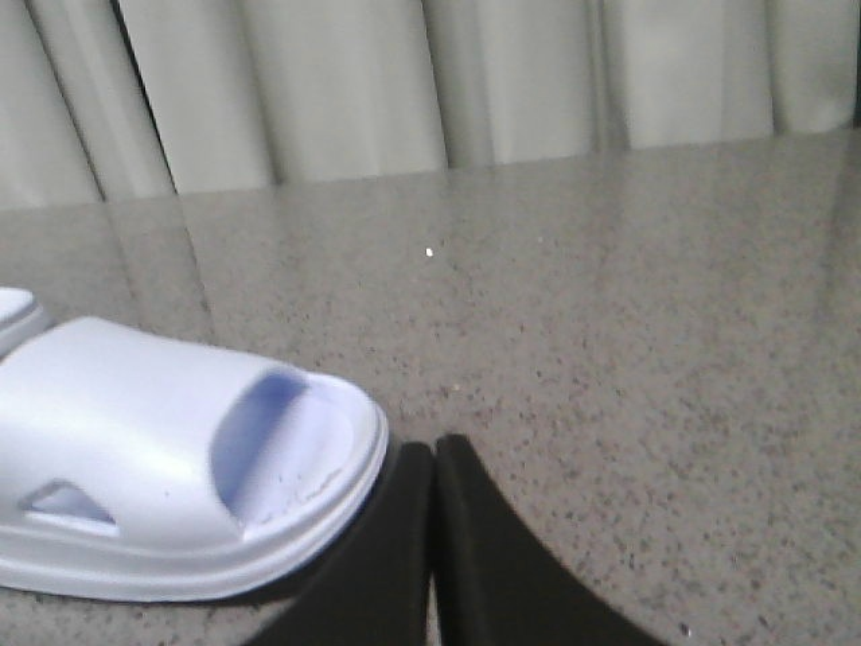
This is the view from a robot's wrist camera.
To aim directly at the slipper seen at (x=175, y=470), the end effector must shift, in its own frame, down.
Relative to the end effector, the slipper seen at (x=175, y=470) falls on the left.
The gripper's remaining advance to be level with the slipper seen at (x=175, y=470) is 0.068 meters.
